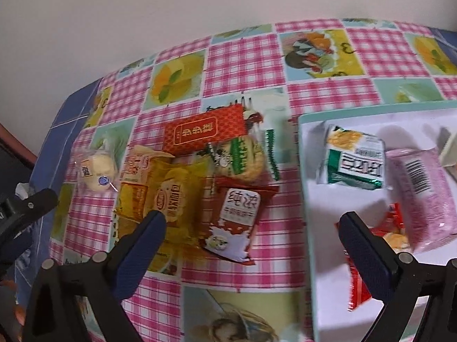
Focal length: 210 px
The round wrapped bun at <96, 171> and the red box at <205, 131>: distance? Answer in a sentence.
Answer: My estimate is 6.7in.
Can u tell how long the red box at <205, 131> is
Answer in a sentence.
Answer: It's about 4.4in long.
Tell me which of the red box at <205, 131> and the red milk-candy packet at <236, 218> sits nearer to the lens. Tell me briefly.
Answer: Closer: the red milk-candy packet
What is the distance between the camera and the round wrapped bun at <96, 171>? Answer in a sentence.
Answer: That's 9.5in.
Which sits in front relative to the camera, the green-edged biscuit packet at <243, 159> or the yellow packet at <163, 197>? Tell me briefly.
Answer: the yellow packet
